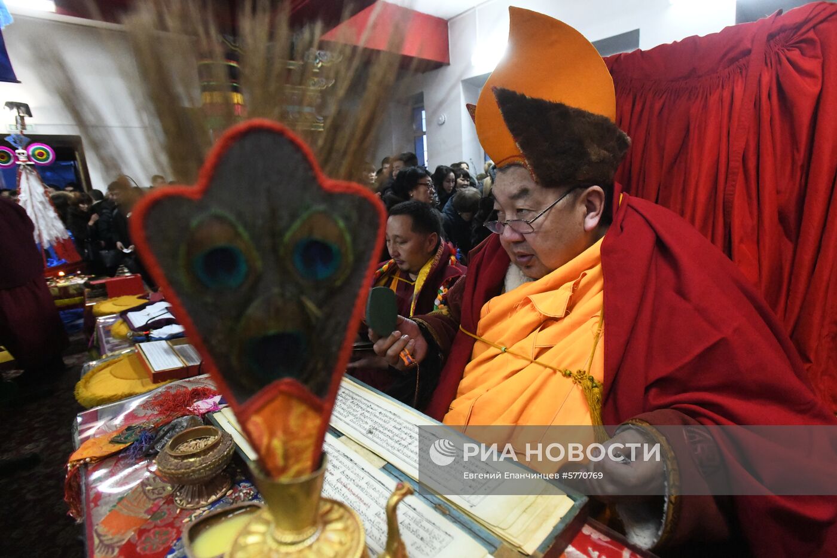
- the monk's eyeglasses located at (522, 222) longest dimension: 18.0 centimeters
- the yellow pointed monk hat located at (542, 77) width across: 23.8 centimeters
- the golden bowl located at (196, 465) width, estimated: 9.3 centimeters
- the fur trimmed hat located at (550, 104) width (real): 23.7 centimeters
- sensor-to-fur trimmed hat located at (550, 104) distance: 79.6 centimeters
- depth reading for the monk's eyeglasses located at (522, 222): 82.9 centimeters
